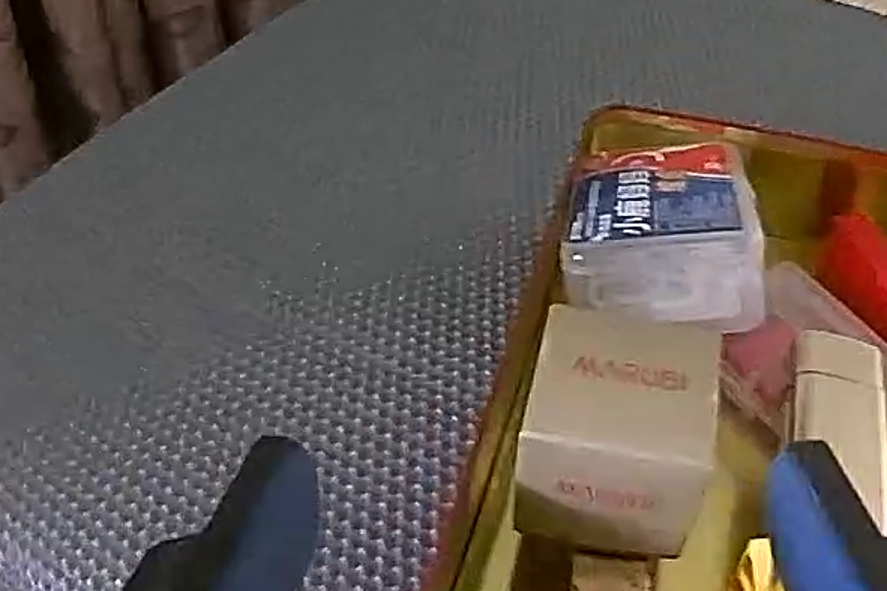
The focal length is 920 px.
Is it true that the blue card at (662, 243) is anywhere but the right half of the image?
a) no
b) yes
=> a)
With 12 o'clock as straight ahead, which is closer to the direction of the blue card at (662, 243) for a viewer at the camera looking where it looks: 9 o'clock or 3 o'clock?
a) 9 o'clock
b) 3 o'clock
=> b)
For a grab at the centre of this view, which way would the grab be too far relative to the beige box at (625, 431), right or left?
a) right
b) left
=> b)
